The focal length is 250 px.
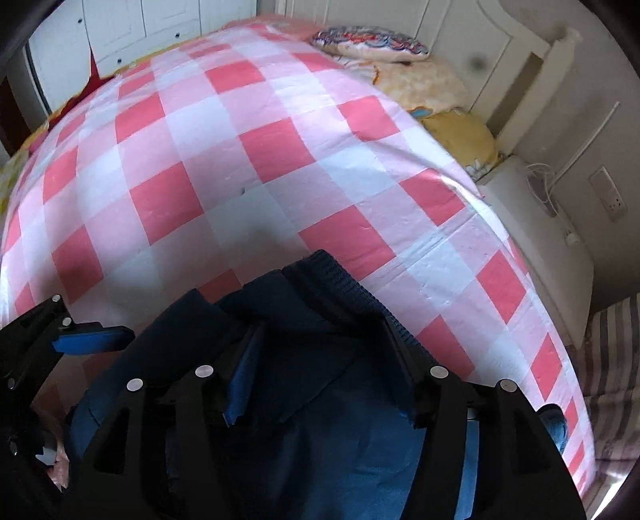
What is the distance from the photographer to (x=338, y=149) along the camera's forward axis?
8.55 inches

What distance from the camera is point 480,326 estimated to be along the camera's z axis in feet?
0.550

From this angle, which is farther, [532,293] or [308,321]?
[532,293]

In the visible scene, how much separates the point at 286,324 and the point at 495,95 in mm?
884

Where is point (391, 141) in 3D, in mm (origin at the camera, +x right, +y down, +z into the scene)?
(74, -131, 233)

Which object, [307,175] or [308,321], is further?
[307,175]

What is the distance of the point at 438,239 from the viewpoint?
7.72 inches

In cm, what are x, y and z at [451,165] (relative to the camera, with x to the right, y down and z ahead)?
(14.7, -11.3, 23.5)

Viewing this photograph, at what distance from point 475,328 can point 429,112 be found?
61.1cm

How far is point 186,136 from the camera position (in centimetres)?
17.3

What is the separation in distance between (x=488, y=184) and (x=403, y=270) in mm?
470

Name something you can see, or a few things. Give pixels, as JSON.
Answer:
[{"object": "white nightstand", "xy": [532, 223]}, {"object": "jacket", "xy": [320, 440]}]

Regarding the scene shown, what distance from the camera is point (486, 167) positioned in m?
0.511

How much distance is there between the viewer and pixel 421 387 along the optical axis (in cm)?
7.4

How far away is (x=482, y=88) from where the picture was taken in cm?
51.0

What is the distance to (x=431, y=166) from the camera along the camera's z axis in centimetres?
23.0

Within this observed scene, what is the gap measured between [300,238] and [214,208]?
7.2 centimetres

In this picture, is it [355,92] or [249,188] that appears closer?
[249,188]
